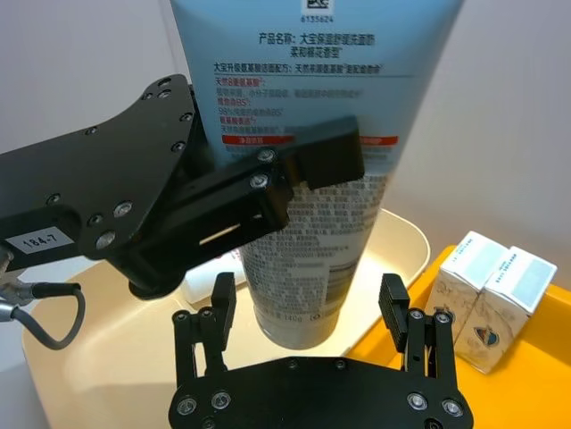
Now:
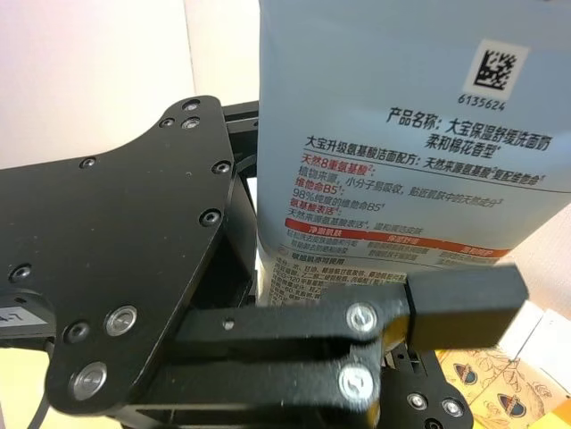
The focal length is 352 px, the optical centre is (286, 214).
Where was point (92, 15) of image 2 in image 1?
[78, 36]
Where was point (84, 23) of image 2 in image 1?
[71, 44]
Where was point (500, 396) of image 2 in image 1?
[477, 329]
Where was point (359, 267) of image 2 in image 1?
hidden
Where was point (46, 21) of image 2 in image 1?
[37, 45]
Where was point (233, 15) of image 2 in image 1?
hidden
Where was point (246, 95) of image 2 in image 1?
hidden
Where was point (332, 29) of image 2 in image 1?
out of view
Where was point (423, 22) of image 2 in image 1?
out of view
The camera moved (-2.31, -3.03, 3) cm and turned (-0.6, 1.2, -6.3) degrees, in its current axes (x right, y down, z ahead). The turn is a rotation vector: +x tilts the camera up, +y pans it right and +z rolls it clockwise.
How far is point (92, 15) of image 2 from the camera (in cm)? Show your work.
Same point in image 1: (78, 36)
Lens distortion: small
Corrected for the turn = (78, 36) rotated by (0.6, -1.2, 6.3) degrees = (88, 7)
Disparity in y = 7 − 15 = -8 px, too small to triangulate
Depth ≈ 47.9 cm
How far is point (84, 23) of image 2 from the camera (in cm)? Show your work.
Same point in image 1: (71, 44)
Lens distortion: small
Corrected for the turn = (71, 44) rotated by (0.6, -1.2, 6.3) degrees = (80, 14)
Disparity in y = 14 − 23 = -9 px, too small to triangulate
Depth ≈ 47.8 cm
